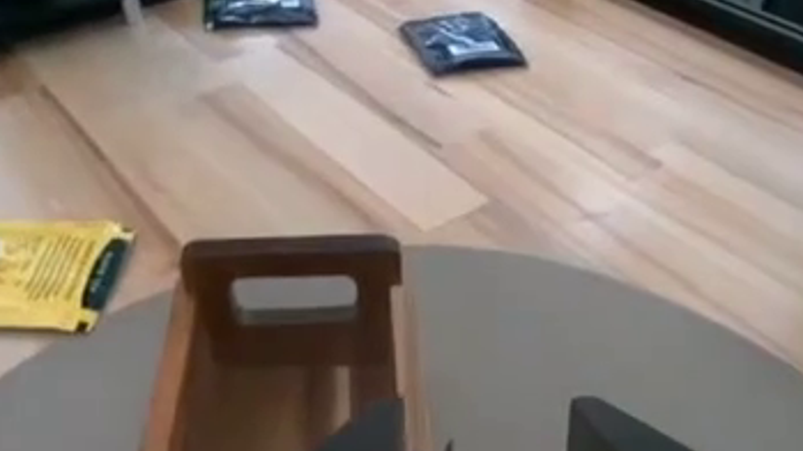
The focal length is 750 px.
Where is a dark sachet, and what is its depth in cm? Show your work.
Pixel: (459, 42)
Opposite edges: (414, 48), (508, 37)
Size in pixels = √((508 - 414)² + (48 - 37)²) = 95 px
True size ≈ 6.3 cm
Depth = focal length · true size / size in pixels = 750 · 6.3 / 95 = 49.7 cm
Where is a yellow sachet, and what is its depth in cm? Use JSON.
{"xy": [28, 274], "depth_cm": 31.0}
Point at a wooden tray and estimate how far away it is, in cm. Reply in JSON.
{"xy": [279, 362], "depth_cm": 26.6}
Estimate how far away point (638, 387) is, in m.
0.284
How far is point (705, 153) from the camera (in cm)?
40.5
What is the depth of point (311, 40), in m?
0.484
